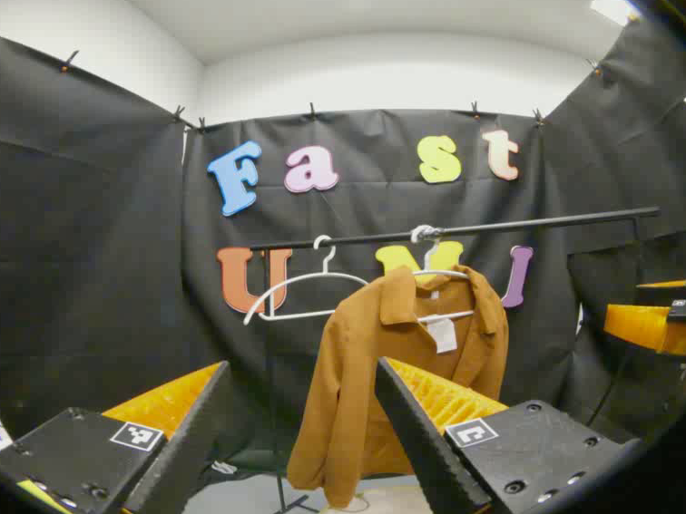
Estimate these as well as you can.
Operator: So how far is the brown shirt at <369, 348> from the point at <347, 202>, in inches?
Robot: about 30.8 inches
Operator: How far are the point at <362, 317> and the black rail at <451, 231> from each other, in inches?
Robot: about 8.9 inches
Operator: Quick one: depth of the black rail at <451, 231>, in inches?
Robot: about 19.2 inches
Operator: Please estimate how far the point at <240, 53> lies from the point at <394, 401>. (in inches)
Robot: about 98.7 inches
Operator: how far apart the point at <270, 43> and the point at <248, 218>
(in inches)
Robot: about 66.3 inches
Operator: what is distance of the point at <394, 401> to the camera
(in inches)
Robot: about 5.0 inches
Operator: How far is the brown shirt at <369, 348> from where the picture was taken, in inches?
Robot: about 17.8 inches
